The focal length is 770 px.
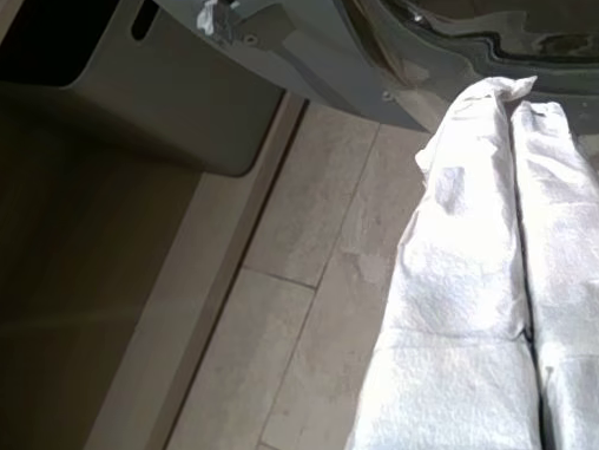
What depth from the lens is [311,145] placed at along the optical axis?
3.801ft

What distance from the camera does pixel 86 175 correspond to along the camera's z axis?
4.616 ft

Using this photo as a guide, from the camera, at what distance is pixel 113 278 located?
1.31 m

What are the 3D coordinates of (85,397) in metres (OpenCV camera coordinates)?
(-0.310, 0.250, 1.247)

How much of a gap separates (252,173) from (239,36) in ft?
2.48

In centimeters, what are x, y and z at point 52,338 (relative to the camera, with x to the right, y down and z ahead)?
(-37.8, 17.1, 131.5)

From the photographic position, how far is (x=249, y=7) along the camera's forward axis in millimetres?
391

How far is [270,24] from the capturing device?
0.40 m

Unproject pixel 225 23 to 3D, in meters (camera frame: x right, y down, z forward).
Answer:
(-0.037, -0.102, 0.396)

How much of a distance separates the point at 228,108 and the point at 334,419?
441 mm

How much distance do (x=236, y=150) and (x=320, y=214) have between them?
0.15m

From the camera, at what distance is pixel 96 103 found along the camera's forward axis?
1016mm

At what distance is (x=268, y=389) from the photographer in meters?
1.05

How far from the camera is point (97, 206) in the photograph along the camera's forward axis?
138.4 cm

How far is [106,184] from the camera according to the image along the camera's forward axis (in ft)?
4.59
